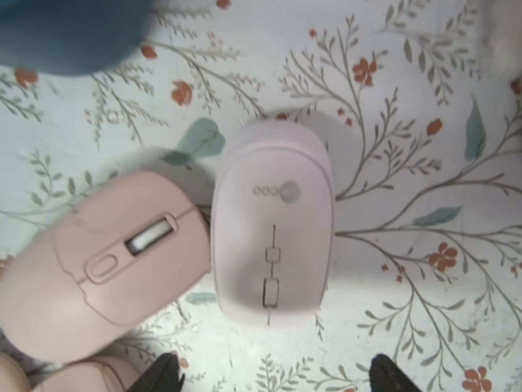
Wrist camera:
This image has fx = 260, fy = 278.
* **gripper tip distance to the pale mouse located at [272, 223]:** 5 cm
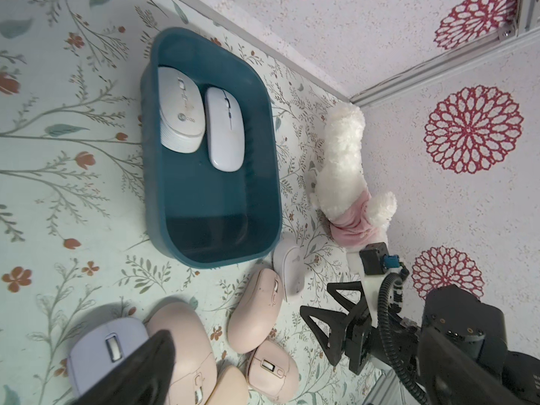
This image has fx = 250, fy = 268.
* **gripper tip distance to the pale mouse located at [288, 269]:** 31 cm
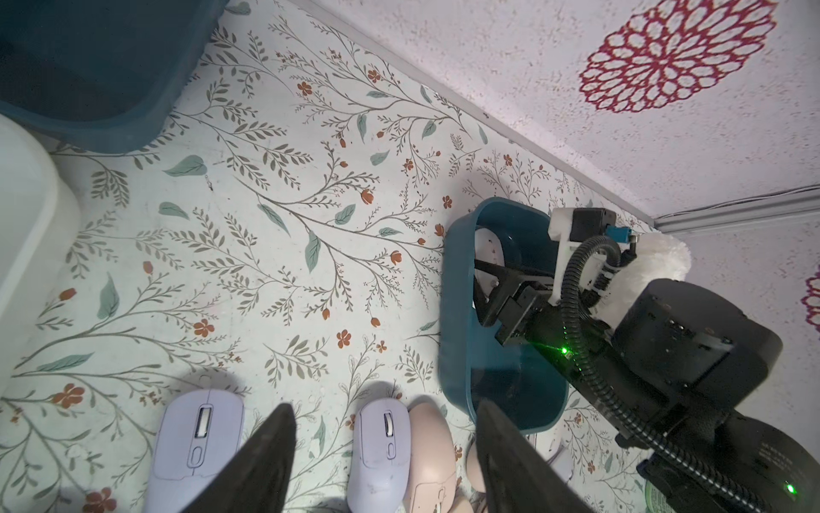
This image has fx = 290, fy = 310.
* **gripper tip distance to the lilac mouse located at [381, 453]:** 21 cm
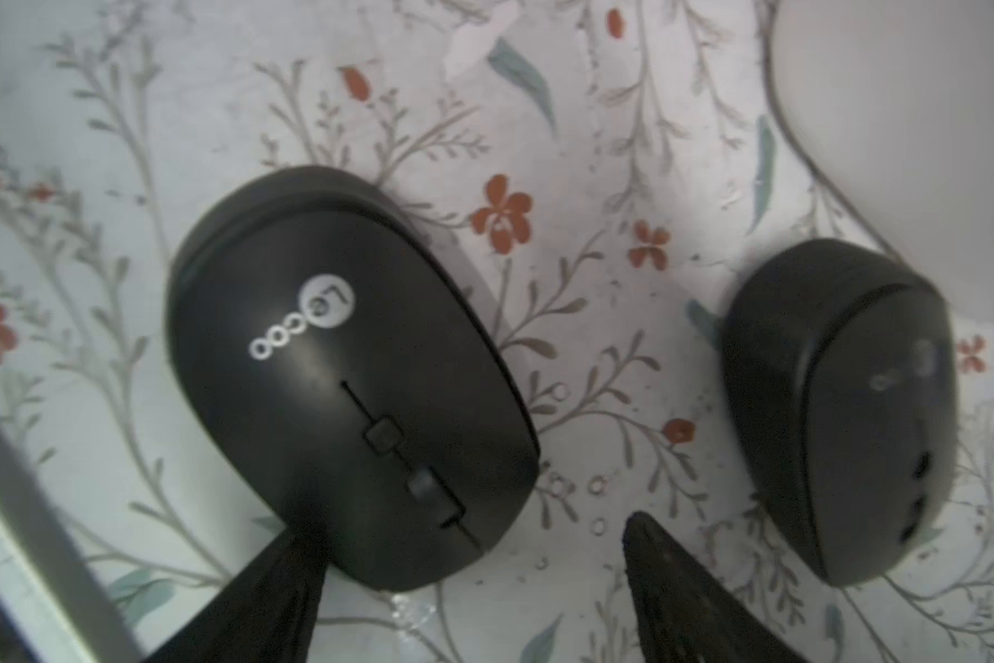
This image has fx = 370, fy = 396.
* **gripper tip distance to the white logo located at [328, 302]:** 7 cm
